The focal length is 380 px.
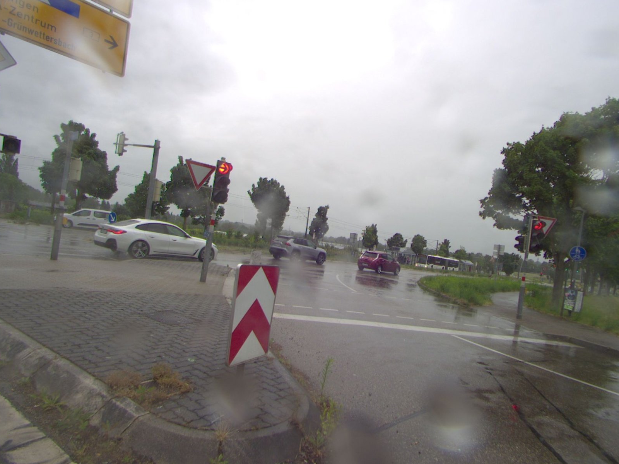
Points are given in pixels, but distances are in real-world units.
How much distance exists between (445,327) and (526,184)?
39.5 ft

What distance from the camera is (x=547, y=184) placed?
54.9ft

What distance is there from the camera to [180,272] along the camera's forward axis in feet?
39.3

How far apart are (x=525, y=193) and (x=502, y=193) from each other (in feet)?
3.71

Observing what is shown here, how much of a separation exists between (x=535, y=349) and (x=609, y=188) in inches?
456

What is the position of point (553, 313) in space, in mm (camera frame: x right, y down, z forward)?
(10847, 3511, 16348)

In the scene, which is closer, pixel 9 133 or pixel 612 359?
pixel 9 133

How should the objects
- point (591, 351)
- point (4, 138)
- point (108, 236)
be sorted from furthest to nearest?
point (108, 236), point (591, 351), point (4, 138)

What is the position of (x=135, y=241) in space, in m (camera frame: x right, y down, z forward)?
(-6.28, 0.32, 14.22)

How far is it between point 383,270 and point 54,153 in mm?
33124

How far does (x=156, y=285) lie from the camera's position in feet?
29.6

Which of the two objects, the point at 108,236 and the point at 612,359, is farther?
the point at 108,236

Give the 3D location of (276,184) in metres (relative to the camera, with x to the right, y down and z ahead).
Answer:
(-4.34, -6.15, 52.01)

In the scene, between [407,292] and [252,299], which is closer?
[252,299]

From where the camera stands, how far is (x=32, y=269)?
869 centimetres

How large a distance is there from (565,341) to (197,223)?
5856cm

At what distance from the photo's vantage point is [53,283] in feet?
24.8

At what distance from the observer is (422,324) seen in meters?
9.16

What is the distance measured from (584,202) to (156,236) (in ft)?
67.7

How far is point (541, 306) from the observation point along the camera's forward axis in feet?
58.5

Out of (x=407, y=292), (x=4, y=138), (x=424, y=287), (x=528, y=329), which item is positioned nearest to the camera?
(x=4, y=138)

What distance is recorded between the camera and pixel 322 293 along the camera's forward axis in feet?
40.3

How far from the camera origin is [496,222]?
2125cm
